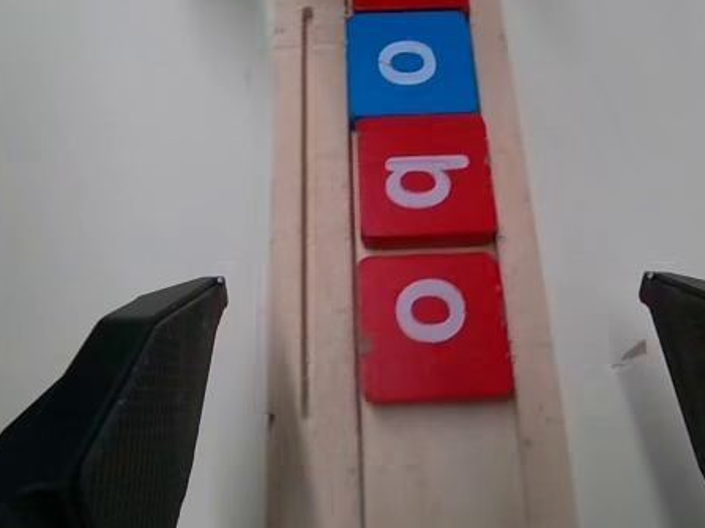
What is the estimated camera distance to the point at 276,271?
0.421 ft

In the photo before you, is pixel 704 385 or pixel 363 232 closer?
pixel 704 385

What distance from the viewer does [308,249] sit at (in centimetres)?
13.0

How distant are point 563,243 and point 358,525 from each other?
7.1 centimetres

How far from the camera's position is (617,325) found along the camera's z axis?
0.129 meters

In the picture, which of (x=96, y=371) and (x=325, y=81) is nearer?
(x=96, y=371)

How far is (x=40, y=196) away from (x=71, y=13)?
0.050 metres

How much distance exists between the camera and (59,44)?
151 mm

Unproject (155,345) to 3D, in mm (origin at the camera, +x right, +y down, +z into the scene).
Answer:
(-24, 10, 76)

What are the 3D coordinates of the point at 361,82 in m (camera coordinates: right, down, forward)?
(0.002, -0.039, 0.134)

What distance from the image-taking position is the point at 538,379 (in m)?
0.121

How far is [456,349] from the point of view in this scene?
0.379ft

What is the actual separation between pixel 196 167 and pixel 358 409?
0.064 meters

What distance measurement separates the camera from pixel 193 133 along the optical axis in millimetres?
142

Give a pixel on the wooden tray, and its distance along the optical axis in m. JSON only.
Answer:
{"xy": [421, 524], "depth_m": 0.114}

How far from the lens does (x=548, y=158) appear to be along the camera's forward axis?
0.140 meters

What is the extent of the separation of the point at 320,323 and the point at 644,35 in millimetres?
108
